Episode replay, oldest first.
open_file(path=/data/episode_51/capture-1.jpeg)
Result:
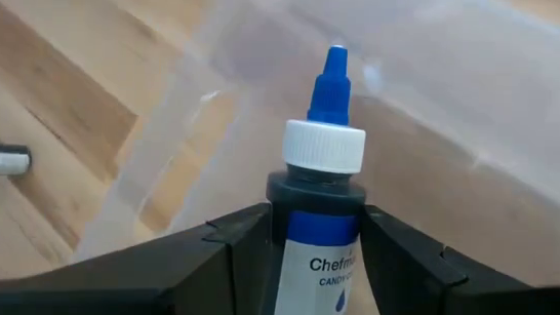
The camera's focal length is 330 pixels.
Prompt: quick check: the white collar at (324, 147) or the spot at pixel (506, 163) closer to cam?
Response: The white collar at (324, 147)

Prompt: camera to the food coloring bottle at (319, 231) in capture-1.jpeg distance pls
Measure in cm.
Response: 9.5cm

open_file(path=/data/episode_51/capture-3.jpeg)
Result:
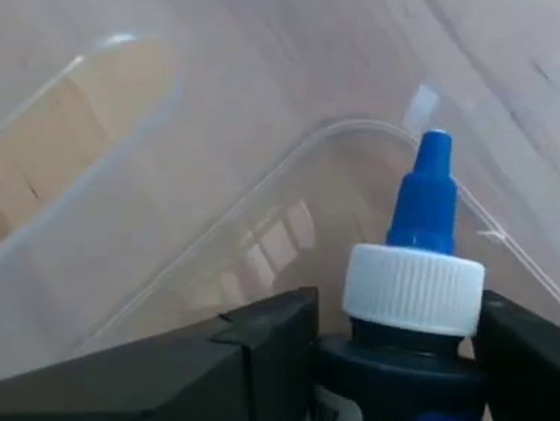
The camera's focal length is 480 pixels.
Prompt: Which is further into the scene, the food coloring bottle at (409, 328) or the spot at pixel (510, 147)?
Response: The spot at pixel (510, 147)

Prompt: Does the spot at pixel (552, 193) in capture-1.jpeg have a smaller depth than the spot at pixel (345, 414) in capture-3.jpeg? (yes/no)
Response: No

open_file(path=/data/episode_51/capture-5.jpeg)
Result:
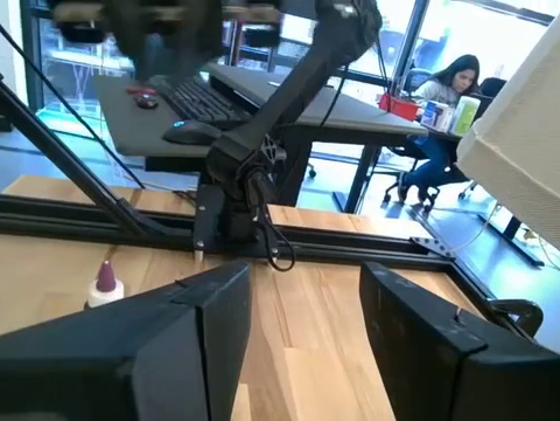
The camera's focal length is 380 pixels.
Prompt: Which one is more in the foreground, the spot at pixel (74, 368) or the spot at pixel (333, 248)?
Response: The spot at pixel (74, 368)

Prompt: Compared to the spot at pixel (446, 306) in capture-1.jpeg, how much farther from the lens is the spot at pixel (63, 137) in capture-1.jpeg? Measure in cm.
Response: 14.1cm

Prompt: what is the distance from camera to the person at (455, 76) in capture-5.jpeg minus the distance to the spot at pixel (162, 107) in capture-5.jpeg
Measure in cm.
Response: 162.2cm

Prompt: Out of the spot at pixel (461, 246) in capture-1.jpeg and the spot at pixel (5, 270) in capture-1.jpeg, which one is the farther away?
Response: The spot at pixel (5, 270) in capture-1.jpeg

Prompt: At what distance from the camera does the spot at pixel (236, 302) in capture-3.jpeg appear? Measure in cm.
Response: 12.0cm

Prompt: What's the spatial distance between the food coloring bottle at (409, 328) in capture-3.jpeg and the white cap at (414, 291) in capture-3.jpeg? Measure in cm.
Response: 0.7cm

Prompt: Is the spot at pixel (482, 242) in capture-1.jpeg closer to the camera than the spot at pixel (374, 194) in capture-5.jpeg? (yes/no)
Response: Yes

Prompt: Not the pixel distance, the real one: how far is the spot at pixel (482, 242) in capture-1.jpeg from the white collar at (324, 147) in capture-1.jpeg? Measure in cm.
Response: 8.0cm

